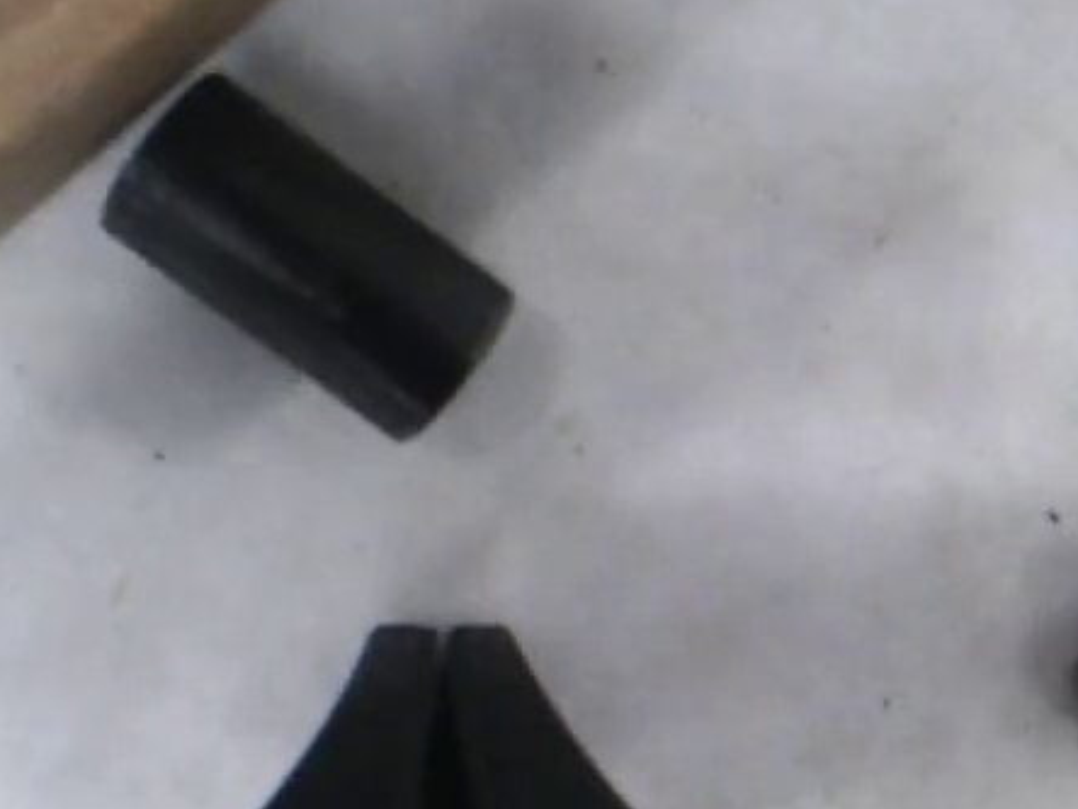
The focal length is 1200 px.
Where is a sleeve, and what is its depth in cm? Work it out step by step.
Position in the image: (309, 253)
Edge pixels: (145, 138), (466, 378)
Apparent size = sqrt((466 - 145)^2 + (378 - 138)^2) = 401 px
Physical size ≈ 3.4 cm
Distance from the camera = focal length * physical size / apparent size = 1200 * 3.4 / 401 = 10.2 cm
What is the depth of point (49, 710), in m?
0.12
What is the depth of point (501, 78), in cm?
11.5
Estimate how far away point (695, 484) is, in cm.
12.1
